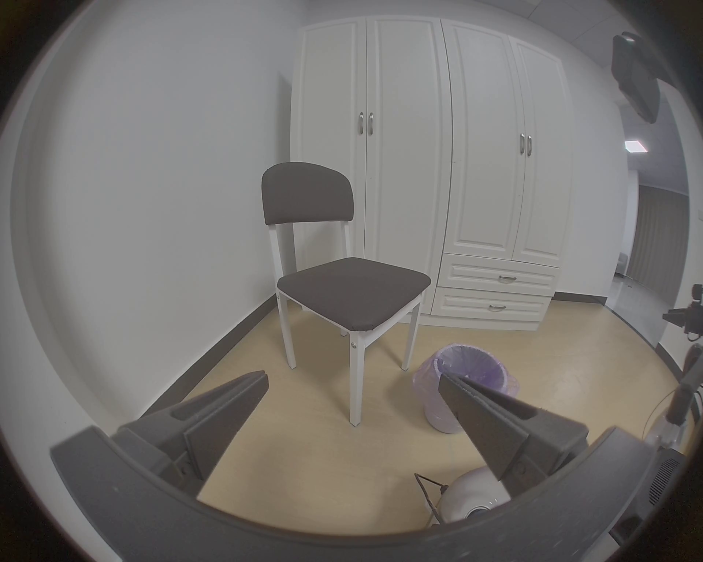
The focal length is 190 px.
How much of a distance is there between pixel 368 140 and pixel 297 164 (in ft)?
1.399

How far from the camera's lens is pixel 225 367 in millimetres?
730

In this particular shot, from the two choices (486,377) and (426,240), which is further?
(426,240)

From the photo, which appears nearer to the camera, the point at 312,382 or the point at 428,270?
the point at 312,382

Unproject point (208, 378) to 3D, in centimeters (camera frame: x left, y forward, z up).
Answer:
(62.5, 65.6, -42.4)

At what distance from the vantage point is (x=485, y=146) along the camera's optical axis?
25.58 inches

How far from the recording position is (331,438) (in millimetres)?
494

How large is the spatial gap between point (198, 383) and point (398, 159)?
1.341m

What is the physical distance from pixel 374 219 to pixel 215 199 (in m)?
0.747

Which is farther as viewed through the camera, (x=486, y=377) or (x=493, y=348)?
(x=493, y=348)

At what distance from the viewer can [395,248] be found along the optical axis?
0.937 meters

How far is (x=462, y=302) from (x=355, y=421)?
0.825 meters

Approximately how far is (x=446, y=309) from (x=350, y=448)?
0.843 metres

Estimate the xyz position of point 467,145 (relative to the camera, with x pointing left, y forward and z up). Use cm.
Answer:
(-53.8, 67.0, 63.3)

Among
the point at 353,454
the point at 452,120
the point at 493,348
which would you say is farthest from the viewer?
the point at 493,348

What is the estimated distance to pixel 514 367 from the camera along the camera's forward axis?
2.289ft

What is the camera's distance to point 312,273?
61.4cm

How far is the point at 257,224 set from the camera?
1004mm

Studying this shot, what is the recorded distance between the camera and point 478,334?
3.186ft

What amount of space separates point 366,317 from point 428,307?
0.765m

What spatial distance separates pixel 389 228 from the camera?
0.905m

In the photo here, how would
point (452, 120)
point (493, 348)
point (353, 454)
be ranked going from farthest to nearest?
point (493, 348), point (452, 120), point (353, 454)

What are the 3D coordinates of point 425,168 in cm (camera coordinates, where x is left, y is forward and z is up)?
(-34.4, 76.0, 52.1)
